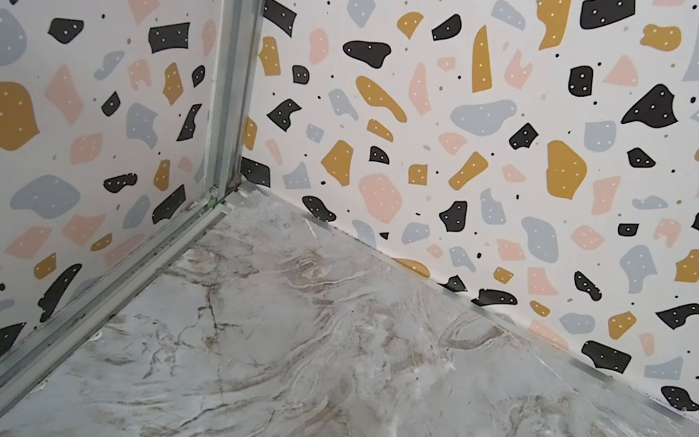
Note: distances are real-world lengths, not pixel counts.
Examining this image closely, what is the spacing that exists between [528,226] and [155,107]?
410 mm

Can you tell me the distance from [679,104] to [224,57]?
451 millimetres

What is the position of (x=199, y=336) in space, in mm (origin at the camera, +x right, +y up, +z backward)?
(-134, -100, -421)

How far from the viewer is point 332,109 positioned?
527 mm

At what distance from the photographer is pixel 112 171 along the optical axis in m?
0.443

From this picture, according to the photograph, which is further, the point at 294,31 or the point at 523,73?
the point at 294,31

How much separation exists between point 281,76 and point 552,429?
1.508 ft

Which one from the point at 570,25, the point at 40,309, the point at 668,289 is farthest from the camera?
the point at 668,289

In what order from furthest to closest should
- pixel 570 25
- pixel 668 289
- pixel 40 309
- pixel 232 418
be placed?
pixel 668 289 → pixel 40 309 → pixel 570 25 → pixel 232 418

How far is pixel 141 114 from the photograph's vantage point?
44.5cm

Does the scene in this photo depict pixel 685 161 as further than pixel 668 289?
No

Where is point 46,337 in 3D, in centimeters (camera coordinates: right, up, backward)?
(-27.6, -10.2, -43.3)

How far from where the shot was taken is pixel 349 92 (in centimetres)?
51.0

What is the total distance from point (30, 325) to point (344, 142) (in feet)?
1.147

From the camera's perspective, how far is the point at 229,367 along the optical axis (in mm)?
407

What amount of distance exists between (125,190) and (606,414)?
0.556 m

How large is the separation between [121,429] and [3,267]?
15.2cm

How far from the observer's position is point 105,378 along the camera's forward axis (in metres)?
0.373

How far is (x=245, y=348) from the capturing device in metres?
0.424

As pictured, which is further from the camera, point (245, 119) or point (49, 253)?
point (245, 119)

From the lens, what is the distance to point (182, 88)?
48.4 cm

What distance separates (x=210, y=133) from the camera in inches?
22.25

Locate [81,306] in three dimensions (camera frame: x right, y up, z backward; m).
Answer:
(-0.259, -0.080, -0.458)
